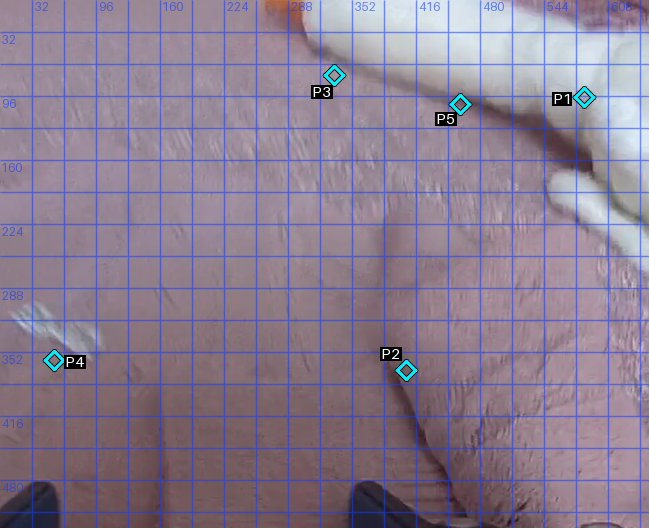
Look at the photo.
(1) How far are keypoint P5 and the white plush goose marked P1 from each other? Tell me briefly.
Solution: That's roughly 13.5 centimeters.
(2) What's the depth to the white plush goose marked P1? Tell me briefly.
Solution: Roughly 43.2 centimeters.
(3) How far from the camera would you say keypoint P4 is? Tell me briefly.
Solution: Depth: 20.2 centimeters.
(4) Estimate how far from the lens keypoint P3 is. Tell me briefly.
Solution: Around 54.8 centimeters.
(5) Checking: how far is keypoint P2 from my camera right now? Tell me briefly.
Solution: Approximately 18.5 centimeters.
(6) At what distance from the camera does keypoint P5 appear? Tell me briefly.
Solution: It's about 54.7 centimeters away.
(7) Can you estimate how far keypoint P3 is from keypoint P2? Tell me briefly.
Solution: That's roughly 41.2 centimeters.
